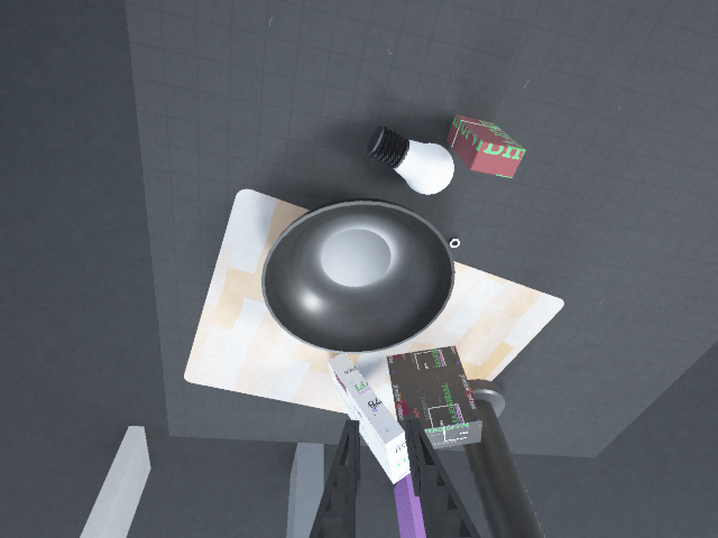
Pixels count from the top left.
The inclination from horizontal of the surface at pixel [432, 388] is 90°.
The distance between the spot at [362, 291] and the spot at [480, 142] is 8.1 inches.
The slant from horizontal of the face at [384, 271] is 3°.
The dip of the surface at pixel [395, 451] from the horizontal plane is 26°.
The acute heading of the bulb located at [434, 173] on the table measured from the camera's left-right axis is 29°.
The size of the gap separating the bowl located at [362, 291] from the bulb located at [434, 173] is 0.6 inches.
